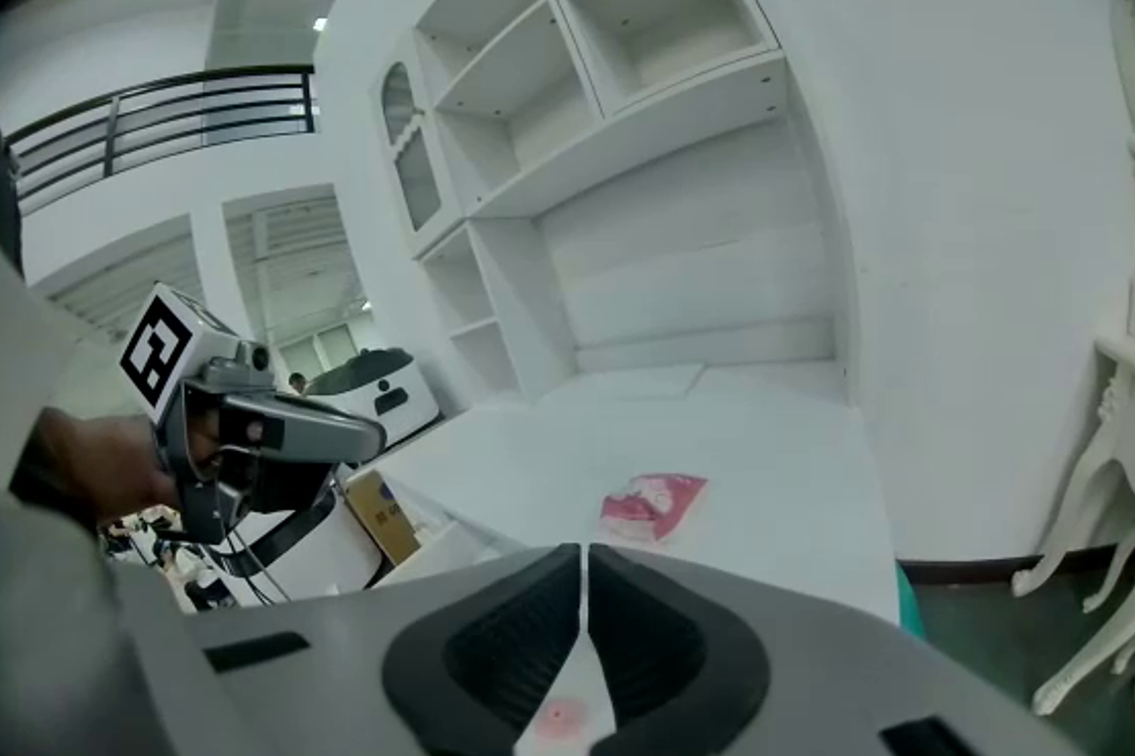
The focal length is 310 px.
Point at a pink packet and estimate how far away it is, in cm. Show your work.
Position in the image: (652, 505)
Endpoints: (604, 501), (687, 513)
Apparent span = sqrt((687 - 604)**2 + (513 - 501)**2) = 84 px
Physical span ~ 8.9 cm
Distance = focal length * physical span / apparent span = 310 * 8.9 / 84 = 32.8 cm
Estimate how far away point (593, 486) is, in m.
0.416
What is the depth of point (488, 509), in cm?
42.9
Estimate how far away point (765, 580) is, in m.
0.213
